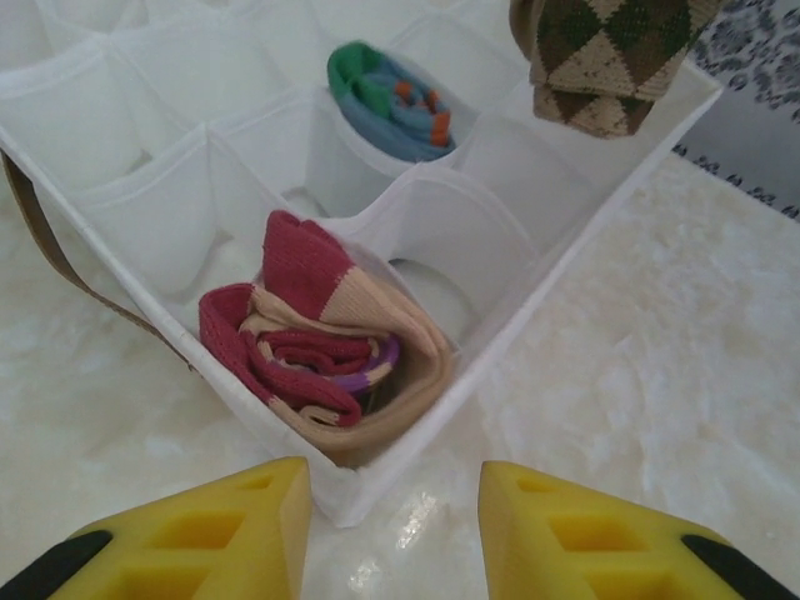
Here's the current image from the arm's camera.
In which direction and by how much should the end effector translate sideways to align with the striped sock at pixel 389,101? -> Left: 0.003 m
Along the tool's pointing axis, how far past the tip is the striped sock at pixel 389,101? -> 0.189 m
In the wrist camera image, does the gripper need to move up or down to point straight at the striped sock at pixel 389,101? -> Up
